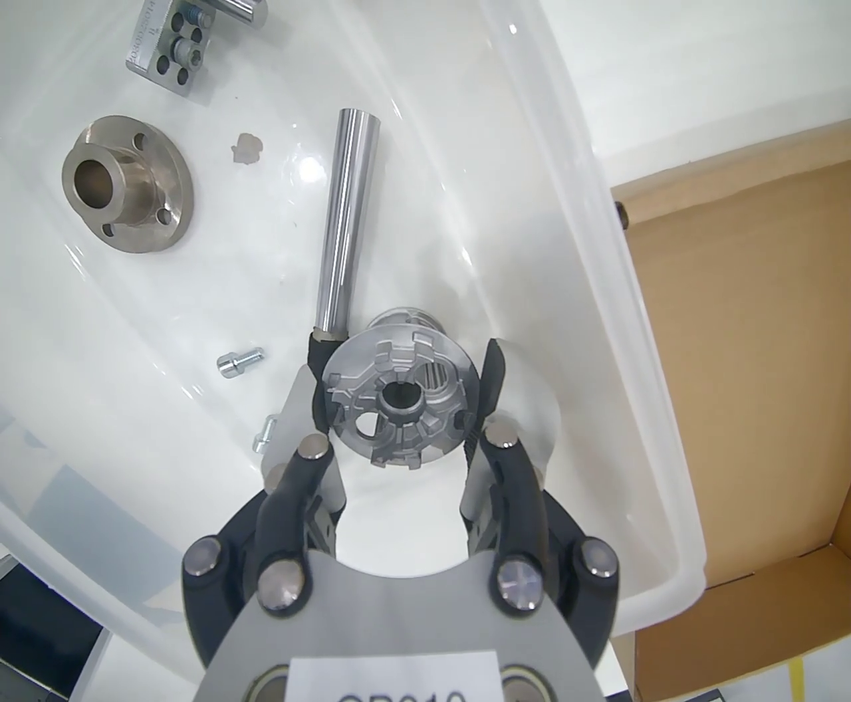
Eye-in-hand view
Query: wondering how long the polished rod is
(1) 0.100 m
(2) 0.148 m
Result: (1)
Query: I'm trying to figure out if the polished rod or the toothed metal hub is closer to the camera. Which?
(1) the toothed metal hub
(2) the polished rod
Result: (1)
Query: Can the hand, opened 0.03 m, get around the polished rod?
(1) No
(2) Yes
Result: (2)
